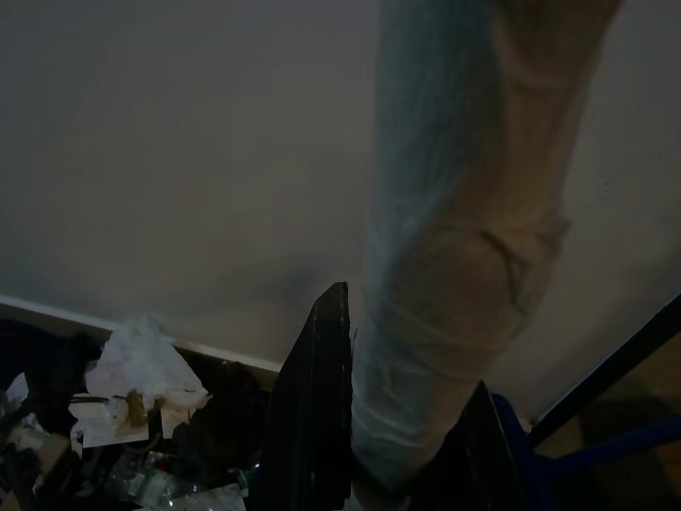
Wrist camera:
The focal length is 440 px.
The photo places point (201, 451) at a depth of 0.608 m.
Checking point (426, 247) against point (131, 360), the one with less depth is point (426, 247).
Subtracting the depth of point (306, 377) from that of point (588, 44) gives -0.023 m.
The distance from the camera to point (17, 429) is 0.632 m.
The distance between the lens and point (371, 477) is 0.066 m.
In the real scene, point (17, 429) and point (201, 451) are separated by 0.279 m, point to point.
